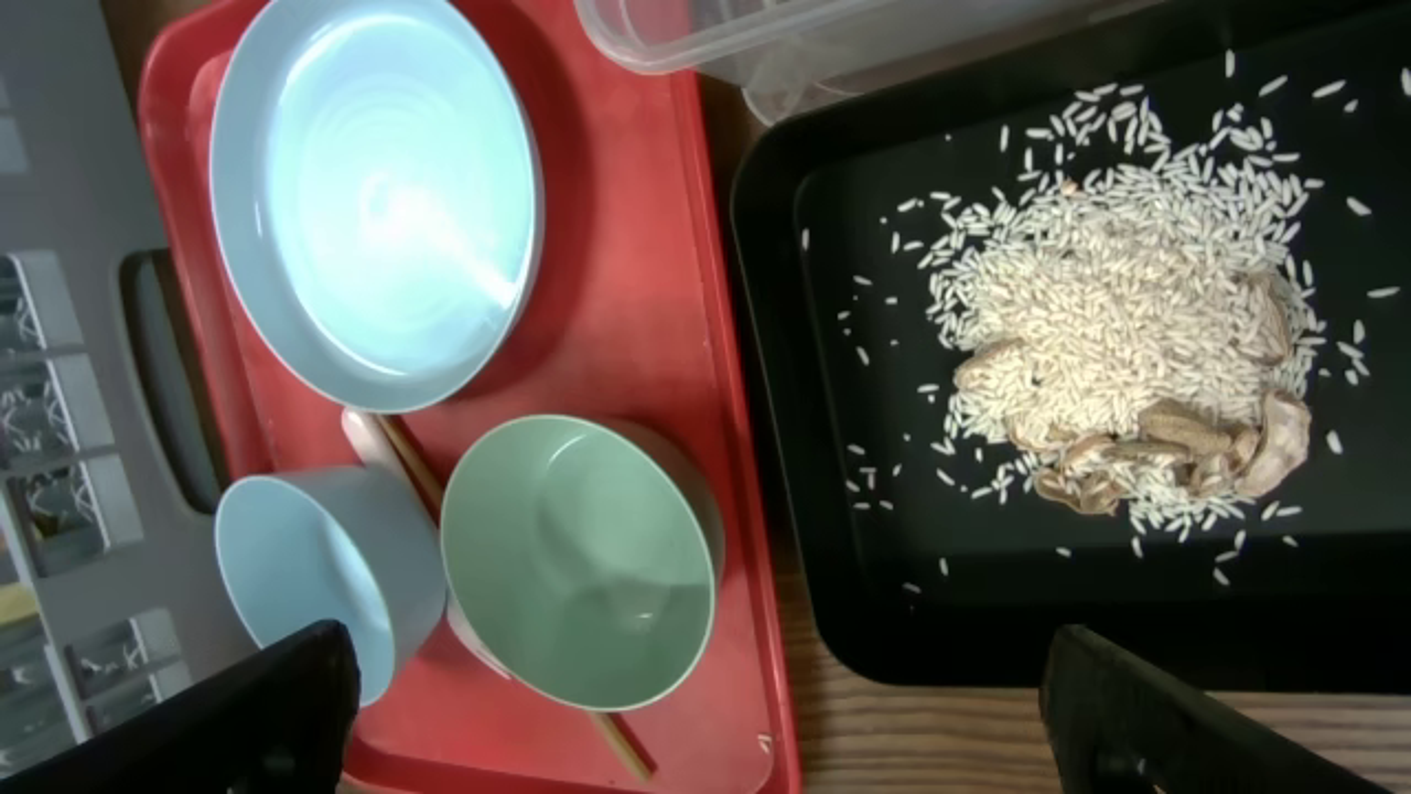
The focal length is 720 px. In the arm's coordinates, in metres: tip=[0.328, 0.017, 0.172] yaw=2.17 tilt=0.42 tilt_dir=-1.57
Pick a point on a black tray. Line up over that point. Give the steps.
Black tray: at (1290, 631)
Where the gripper would land: (874, 402)
Error right in the picture ≈ 0.129 m
Error up in the picture ≈ -0.059 m
Picture right, in the arm's axes = (cos(yaw), sin(yaw)) = (cos(2.17), sin(2.17)) = (-0.564, 0.826)
Picture up, in the arm's axes = (-sin(yaw), cos(yaw)) = (-0.826, -0.564)
Move = error right * picture right + error up * picture up = 0.129 * (-0.564, 0.826) + (-0.059) * (-0.826, -0.564) = (-0.024, 0.140) m
Target = tip + move = (0.328, 0.017) + (-0.024, 0.140) = (0.304, 0.157) m
Length of the move = sqrt((-0.024)^2 + 0.140^2) = 0.142 m
Already lined up (within 0.02 m)? 0.142 >= 0.02, so no
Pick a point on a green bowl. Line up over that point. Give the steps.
Green bowl: at (580, 517)
Where the gripper would land: (874, 402)
Error right in the picture ≈ -0.125 m
Error up in the picture ≈ -0.061 m
Picture right, in the arm's axes = (cos(yaw), sin(yaw)) = (cos(2.17), sin(2.17)) = (-0.564, 0.826)
Picture up, in the arm's axes = (-sin(yaw), cos(yaw)) = (-0.826, -0.564)
Move = error right * picture right + error up * picture up = -0.125 * (-0.564, 0.826) + (-0.061) * (-0.826, -0.564) = (0.121, -0.069) m
Target = tip + move = (0.328, 0.017) + (0.121, -0.069) = (0.449, -0.052) m
Length of the move = sqrt(0.121^2 + (-0.069)^2) = 0.139 m
Already lined up (within 0.02 m)? 0.139 >= 0.02, so no
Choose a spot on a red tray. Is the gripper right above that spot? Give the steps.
Red tray: at (620, 349)
Where the gripper would land: (874, 402)
Error right in the picture ≈ -0.104 m
Error up in the picture ≈ 0.014 m
Picture right, in the arm's axes = (cos(yaw), sin(yaw)) = (cos(2.17), sin(2.17)) = (-0.564, 0.826)
Picture up, in the arm's axes = (-sin(yaw), cos(yaw)) = (-0.826, -0.564)
Move = error right * picture right + error up * picture up = -0.104 * (-0.564, 0.826) + 0.014 * (-0.826, -0.564) = (0.047, -0.094) m
Target = tip + move = (0.328, 0.017) + (0.047, -0.094) = (0.375, -0.077) m
Length of the move = sqrt(0.047^2 + (-0.094)^2) = 0.105 m
Lined up (within 0.02 m)? 0.105 >= 0.02, so no
